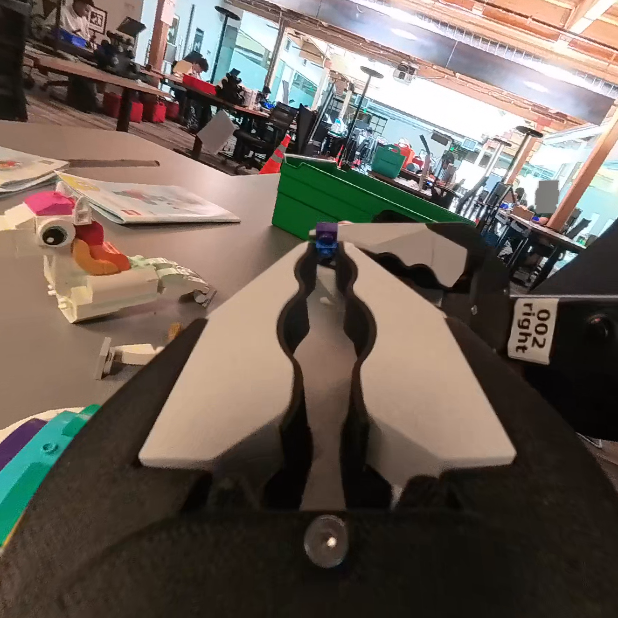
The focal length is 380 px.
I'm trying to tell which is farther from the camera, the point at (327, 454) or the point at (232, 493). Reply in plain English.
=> It would be the point at (327, 454).
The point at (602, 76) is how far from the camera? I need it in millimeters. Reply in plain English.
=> Depth: 4367 mm.
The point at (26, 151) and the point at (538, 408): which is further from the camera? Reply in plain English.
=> The point at (26, 151), I'd say.
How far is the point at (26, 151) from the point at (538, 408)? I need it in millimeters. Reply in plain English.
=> My estimate is 596 mm.
